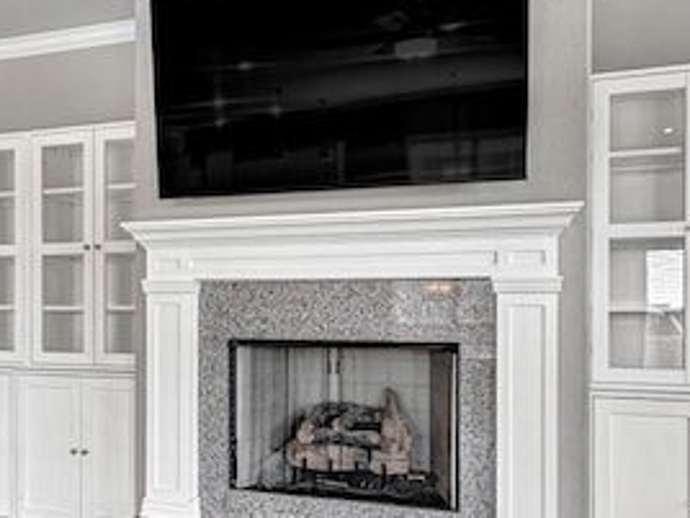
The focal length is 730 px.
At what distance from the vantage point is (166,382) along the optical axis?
3068 mm

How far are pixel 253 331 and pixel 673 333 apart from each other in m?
1.71

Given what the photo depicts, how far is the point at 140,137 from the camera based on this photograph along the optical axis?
10.6ft

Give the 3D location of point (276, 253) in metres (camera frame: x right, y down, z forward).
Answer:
(-0.28, -0.01, 2.95)

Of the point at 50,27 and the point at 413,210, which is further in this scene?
the point at 50,27

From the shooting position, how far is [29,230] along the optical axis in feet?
12.6

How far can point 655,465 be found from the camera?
2.78m

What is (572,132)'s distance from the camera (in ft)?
8.94

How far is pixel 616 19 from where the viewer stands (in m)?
3.30

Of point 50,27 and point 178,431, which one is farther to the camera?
point 50,27

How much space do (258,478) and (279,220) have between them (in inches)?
44.4

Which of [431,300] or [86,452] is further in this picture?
[86,452]

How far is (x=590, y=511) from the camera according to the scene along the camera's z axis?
110 inches

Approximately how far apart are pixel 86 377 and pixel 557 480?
2.32 m

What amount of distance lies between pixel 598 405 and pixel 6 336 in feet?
10.0

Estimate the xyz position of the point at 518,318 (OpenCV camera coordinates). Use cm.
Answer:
(62, 22, 265)

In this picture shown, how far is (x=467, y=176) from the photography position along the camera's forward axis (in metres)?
2.78

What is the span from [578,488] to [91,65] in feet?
11.2

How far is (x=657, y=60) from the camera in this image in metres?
3.22

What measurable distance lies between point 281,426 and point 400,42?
166cm

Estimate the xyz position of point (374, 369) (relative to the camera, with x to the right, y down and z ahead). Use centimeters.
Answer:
(12, 47, 304)
